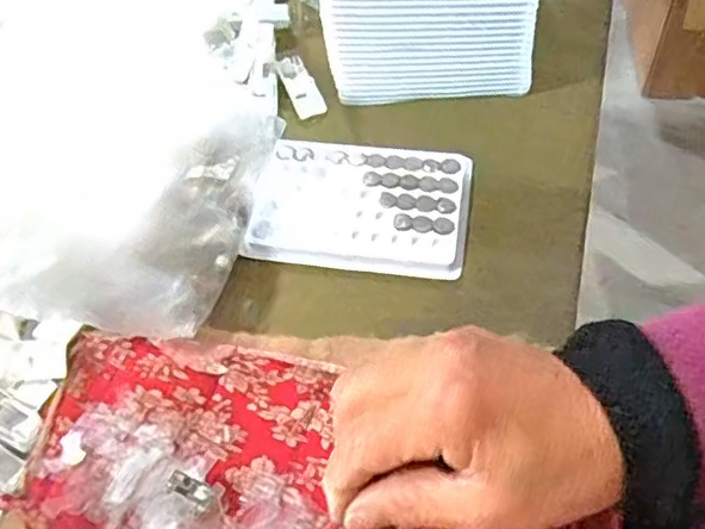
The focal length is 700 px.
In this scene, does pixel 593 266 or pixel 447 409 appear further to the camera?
pixel 593 266

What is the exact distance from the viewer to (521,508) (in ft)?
0.856

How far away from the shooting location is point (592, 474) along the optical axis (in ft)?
0.855

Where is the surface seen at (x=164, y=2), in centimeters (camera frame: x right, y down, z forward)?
(-14.4, -20.1, 53.7)

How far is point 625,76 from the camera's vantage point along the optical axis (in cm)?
165.7

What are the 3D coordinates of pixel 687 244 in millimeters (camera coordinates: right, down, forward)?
(631, -37, 1316)

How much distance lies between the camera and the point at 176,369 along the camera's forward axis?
0.358 meters

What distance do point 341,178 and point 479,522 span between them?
23.2 cm

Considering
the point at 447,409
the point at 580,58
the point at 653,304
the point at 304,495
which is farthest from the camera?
the point at 653,304

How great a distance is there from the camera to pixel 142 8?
0.535 meters

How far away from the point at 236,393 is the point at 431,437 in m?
0.124

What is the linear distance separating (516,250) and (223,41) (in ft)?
0.889

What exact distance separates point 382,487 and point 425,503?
0.76 inches

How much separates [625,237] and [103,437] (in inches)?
45.97

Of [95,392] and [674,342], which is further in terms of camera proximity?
[95,392]

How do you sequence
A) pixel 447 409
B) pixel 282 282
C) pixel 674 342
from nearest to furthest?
1. pixel 447 409
2. pixel 674 342
3. pixel 282 282

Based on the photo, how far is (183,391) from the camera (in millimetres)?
352

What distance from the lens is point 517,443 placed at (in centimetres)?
25.4

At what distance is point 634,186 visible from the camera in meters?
1.390

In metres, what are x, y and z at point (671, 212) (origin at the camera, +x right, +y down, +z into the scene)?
(0.617, -0.100, 1.353)

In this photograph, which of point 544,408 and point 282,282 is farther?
point 282,282

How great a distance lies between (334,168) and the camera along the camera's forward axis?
44.0 centimetres

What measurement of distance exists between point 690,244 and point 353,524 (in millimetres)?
1208
